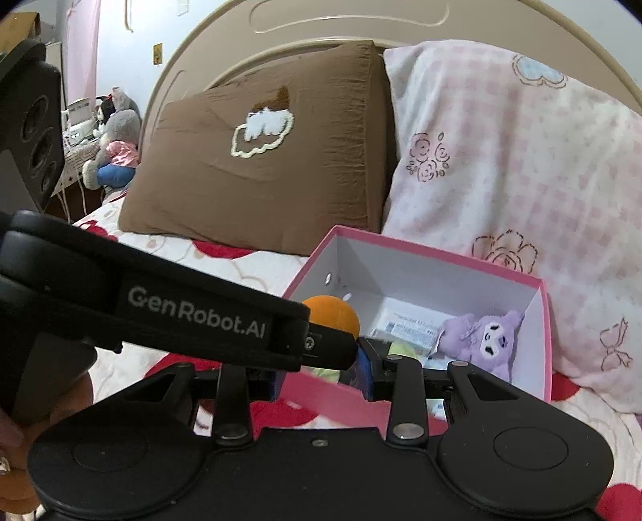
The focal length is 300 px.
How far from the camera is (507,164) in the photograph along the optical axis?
0.296 m

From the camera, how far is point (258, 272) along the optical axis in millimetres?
494

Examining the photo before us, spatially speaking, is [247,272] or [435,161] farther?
[247,272]

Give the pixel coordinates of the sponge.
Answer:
(332,312)

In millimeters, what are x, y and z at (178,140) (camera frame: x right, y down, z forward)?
(-326, -316, 582)

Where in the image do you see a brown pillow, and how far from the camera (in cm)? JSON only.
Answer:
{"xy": [261, 160], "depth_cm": 46.7}

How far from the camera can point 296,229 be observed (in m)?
0.483

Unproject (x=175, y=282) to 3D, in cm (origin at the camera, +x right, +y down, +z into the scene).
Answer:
(-2.7, 0.1, 5.1)

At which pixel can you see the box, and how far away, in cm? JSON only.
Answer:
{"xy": [441, 256], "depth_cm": 34.6}

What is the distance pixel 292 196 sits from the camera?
1.508 ft

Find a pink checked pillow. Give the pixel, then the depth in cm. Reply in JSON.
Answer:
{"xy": [522, 180], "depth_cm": 29.3}

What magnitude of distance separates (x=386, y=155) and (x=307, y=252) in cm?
20.7

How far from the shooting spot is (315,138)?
41.5cm

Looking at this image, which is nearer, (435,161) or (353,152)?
(435,161)

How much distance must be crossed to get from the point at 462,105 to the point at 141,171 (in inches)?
27.35

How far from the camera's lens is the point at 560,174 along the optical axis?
25.5 cm

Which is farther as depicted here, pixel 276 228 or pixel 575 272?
pixel 276 228

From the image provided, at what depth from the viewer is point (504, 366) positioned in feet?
0.999

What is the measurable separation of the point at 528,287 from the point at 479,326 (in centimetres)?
8.2

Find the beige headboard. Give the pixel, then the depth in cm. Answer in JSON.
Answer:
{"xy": [321, 24], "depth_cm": 39.3}

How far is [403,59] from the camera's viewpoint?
33.7 centimetres

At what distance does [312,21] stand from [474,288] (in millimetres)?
530
